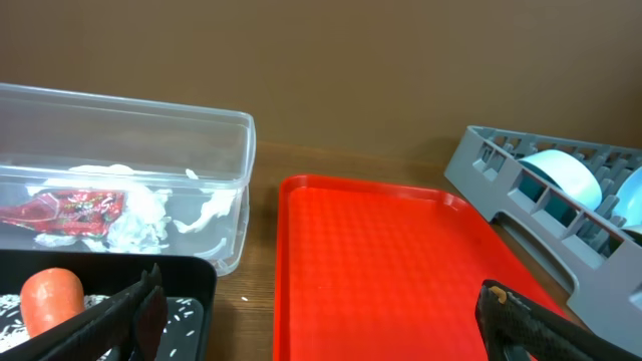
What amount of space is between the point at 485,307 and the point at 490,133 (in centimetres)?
59.4

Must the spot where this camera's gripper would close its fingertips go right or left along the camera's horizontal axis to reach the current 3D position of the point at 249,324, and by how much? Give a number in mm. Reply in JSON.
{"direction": "left", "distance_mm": 61}

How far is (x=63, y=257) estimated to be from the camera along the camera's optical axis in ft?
0.841

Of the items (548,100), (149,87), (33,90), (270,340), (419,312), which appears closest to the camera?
(270,340)

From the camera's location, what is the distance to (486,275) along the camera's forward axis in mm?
390

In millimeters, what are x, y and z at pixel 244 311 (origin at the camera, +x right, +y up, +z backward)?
(-69, -115, -289)

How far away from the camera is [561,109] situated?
65.9 cm

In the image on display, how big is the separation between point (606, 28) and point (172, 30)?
0.755 metres

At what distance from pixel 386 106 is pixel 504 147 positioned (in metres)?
0.245

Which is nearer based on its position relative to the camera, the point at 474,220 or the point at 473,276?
the point at 473,276

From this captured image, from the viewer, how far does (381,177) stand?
1.877ft

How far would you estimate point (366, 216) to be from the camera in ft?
1.488

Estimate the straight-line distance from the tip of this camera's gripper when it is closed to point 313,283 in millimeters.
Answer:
245

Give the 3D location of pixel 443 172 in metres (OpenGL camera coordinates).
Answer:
(0.241, 0.018, -0.641)

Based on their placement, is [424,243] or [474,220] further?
[474,220]

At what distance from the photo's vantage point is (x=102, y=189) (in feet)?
1.118

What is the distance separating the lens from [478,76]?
0.602m

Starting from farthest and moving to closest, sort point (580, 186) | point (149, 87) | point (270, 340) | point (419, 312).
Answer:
point (149, 87)
point (580, 186)
point (419, 312)
point (270, 340)

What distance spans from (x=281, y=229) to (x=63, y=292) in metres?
0.206

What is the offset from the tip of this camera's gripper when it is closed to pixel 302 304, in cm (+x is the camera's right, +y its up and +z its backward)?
(-1.7, -8.1, -21.0)

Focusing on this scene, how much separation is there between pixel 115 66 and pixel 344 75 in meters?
0.378

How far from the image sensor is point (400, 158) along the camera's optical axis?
66.2cm

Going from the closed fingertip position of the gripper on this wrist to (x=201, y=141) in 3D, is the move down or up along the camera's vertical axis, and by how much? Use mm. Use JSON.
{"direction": "up", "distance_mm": 86}

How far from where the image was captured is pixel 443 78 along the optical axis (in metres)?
0.597

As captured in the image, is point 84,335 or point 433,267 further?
point 433,267

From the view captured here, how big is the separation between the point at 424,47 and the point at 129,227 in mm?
523

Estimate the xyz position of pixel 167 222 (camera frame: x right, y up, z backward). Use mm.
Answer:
(-162, -42, -340)
